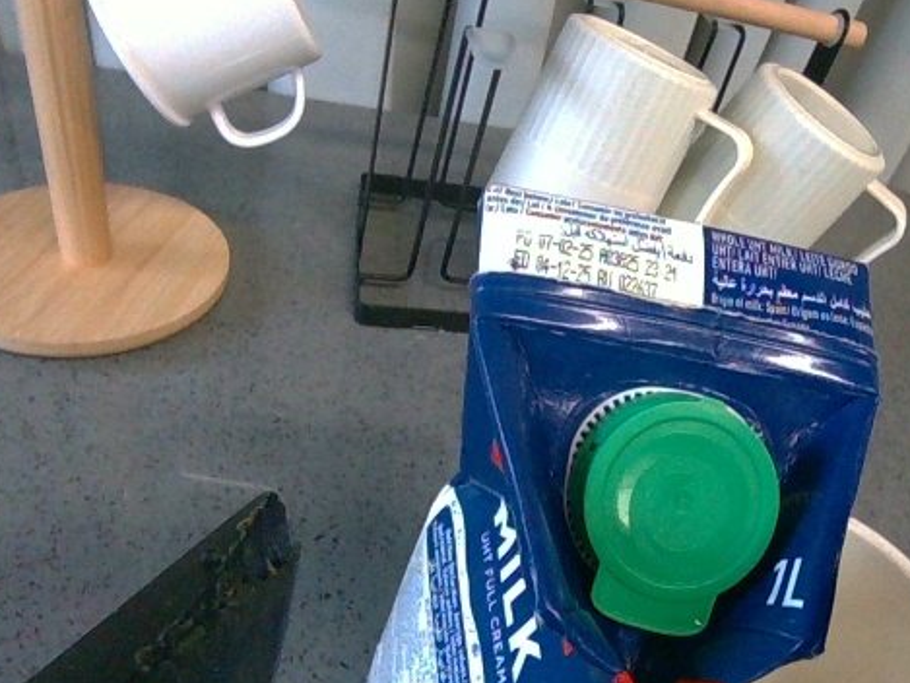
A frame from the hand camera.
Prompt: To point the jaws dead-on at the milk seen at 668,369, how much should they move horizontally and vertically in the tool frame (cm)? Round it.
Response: Right 1 centimeter, up 1 centimeter.

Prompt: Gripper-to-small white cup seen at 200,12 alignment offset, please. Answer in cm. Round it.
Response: Left 13 centimeters, up 3 centimeters.

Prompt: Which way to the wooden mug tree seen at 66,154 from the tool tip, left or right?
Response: Left.

